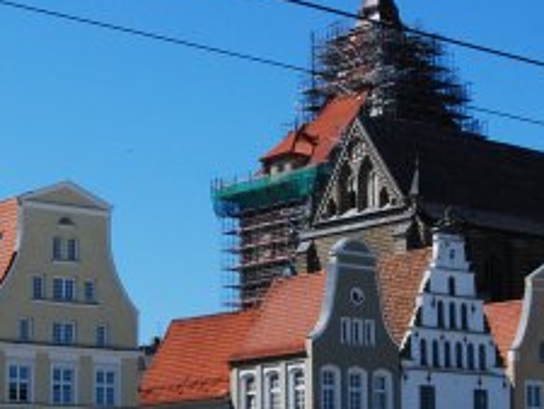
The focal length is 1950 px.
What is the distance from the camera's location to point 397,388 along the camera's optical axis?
2681 inches

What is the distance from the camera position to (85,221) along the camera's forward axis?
63000 millimetres

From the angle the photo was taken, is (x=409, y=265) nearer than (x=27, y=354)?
No

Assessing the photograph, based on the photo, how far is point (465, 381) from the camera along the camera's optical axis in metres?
70.9

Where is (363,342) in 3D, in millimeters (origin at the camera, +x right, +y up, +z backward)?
(3170, -4756, -67240)

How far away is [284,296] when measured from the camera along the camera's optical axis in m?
69.1

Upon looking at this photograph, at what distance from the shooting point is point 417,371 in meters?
69.2

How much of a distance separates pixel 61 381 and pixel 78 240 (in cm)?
459

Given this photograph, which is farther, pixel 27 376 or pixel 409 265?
pixel 409 265

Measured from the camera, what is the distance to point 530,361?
242ft

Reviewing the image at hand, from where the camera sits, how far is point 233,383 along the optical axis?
2700 inches

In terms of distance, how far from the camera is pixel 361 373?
6697cm

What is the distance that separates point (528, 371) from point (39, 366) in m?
21.0

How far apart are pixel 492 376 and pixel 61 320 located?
1808 cm

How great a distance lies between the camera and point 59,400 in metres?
61.4

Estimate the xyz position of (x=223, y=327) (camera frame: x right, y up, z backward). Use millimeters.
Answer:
(-1778, -4540, -71744)

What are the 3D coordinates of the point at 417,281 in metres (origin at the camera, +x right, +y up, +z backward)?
(5.31, -2.83, -71.34)

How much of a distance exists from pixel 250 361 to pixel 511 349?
1119 cm

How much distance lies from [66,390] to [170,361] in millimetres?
11422

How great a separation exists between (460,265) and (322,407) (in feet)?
31.2
